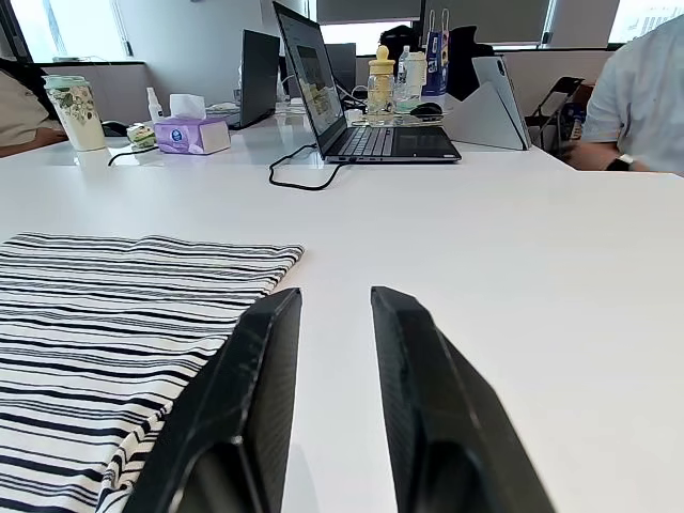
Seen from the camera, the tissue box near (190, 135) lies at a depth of 67 cm.
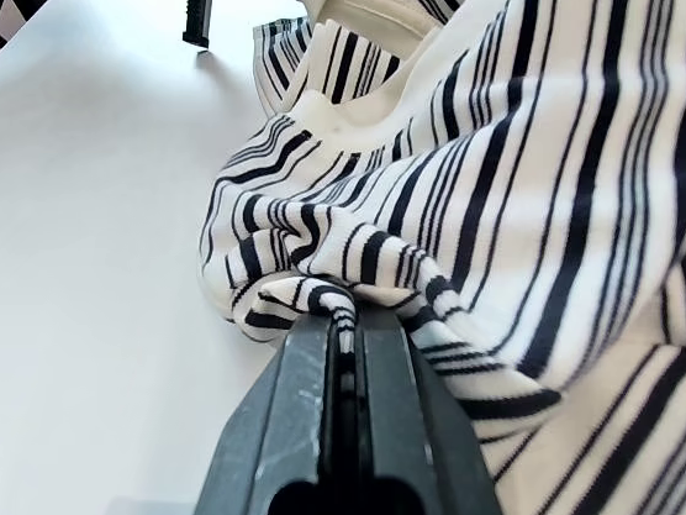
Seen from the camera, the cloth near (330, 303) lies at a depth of 8 cm.
